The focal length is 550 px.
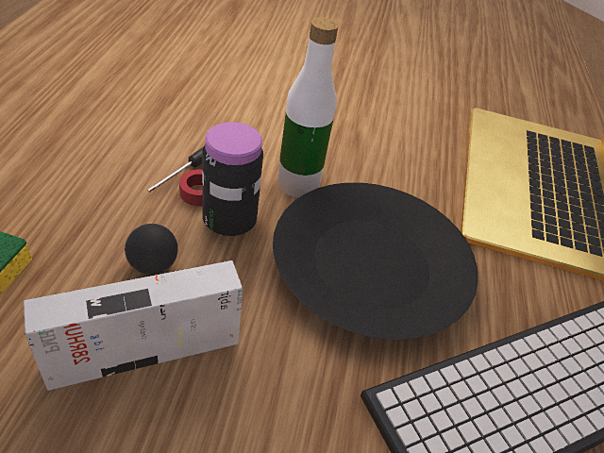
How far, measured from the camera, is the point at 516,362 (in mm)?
576

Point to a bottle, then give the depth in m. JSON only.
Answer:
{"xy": [310, 114], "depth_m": 0.645}

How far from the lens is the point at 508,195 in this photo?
0.78m

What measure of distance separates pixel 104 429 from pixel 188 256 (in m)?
0.22

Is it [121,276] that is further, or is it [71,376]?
[121,276]

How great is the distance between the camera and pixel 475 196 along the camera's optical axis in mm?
770

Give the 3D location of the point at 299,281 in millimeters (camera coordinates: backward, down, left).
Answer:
(-615, 62, 3)

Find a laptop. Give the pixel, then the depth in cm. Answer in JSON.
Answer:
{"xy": [535, 192], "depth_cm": 79.3}

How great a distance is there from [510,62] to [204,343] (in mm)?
887

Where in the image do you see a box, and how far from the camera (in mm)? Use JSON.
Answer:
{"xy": [133, 323], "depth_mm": 480}

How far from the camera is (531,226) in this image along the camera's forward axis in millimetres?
740

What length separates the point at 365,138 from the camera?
85.6cm

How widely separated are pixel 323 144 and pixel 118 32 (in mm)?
529

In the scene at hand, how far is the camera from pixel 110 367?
0.52 metres

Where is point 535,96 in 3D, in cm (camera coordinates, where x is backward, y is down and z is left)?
(-102.2, -24.2, -43.6)

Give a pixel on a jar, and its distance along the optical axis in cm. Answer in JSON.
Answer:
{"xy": [231, 177], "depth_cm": 60.0}

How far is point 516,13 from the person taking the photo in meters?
1.29

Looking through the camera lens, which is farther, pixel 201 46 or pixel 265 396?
pixel 201 46

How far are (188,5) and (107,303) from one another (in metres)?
0.81

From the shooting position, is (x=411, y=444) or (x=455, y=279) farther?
(x=455, y=279)

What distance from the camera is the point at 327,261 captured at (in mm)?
658
